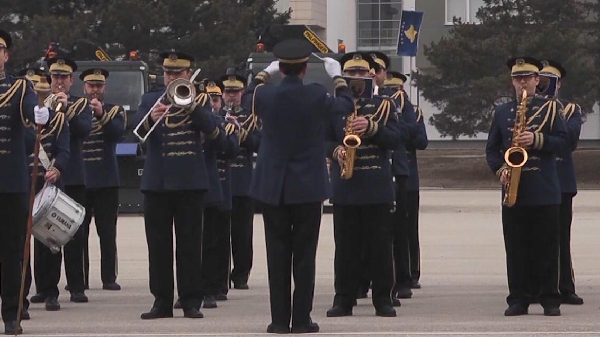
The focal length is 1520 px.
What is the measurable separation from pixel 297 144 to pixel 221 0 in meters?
35.8

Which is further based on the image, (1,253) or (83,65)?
(83,65)

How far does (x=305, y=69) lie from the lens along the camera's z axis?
10.9 meters

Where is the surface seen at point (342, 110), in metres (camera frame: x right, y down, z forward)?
(0.30, -0.42, 10.95)

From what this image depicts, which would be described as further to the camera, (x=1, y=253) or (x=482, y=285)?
(x=482, y=285)

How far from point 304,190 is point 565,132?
2.45 meters

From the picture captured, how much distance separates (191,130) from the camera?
40.2ft

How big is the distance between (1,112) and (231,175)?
4154 millimetres

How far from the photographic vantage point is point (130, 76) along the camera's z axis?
97.7ft

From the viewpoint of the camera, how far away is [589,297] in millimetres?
13295

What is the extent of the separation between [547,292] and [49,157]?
432cm

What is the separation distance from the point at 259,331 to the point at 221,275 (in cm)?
269

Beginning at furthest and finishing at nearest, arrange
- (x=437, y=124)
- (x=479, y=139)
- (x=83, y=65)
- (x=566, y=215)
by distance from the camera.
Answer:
(x=479, y=139) > (x=437, y=124) > (x=83, y=65) > (x=566, y=215)

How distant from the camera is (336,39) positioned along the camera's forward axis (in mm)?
70829

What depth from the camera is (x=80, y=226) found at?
12.4 meters

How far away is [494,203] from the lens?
3432 centimetres

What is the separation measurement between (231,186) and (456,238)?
776cm

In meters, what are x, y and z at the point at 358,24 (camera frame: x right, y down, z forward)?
(2.81, -6.89, 72.59)

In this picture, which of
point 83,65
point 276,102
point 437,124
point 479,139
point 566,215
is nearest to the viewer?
point 276,102

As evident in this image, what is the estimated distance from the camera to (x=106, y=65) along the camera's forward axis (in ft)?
94.0

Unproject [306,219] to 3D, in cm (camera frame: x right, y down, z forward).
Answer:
(5, 37, 1100)

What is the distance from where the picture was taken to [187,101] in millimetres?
11804

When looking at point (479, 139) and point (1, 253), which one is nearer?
point (1, 253)
